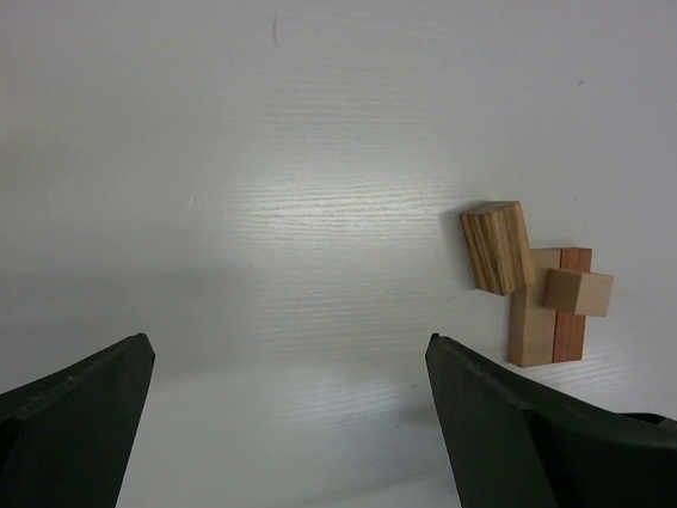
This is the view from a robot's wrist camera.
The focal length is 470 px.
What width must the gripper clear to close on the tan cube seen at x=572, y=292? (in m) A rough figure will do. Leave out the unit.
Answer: 0.03
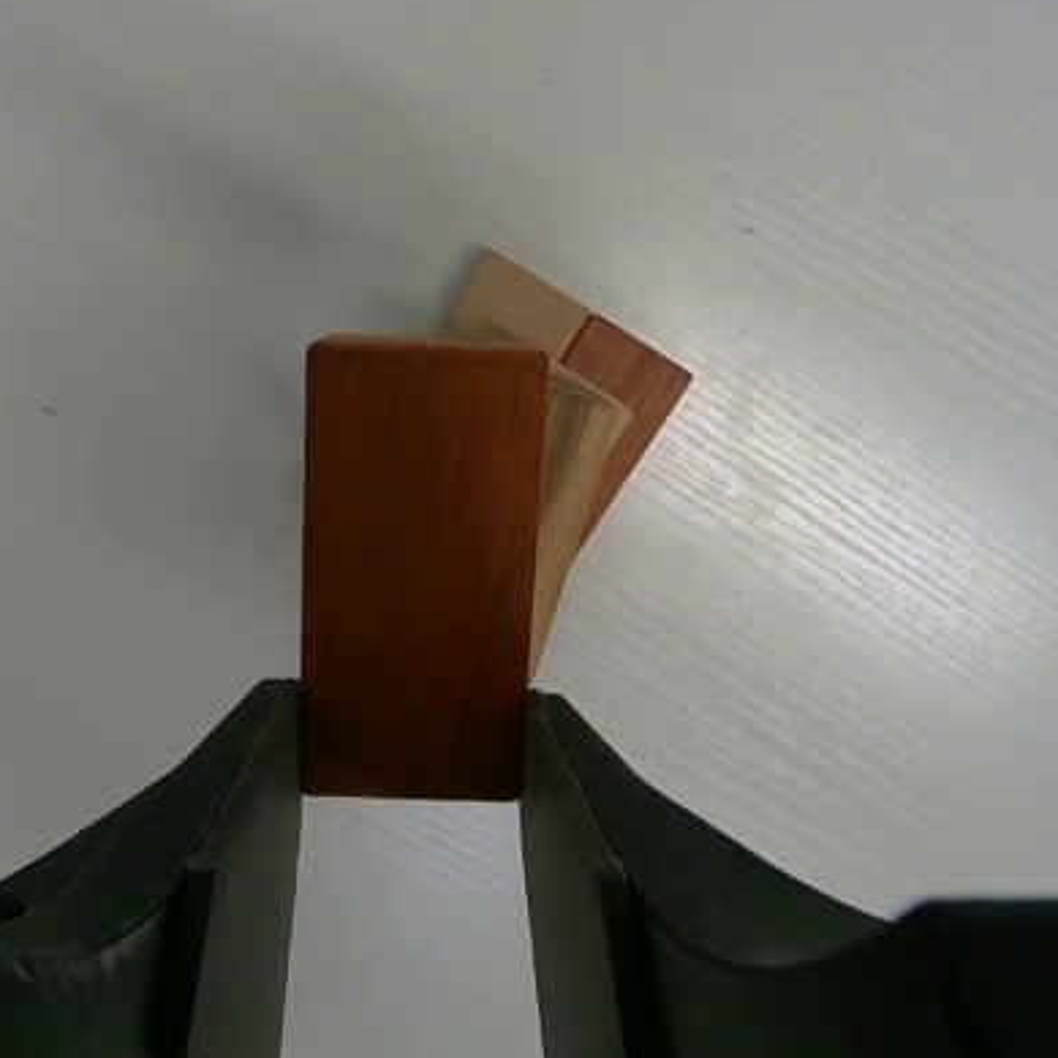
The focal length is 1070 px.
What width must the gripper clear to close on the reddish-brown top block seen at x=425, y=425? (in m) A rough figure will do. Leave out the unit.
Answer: 0.03
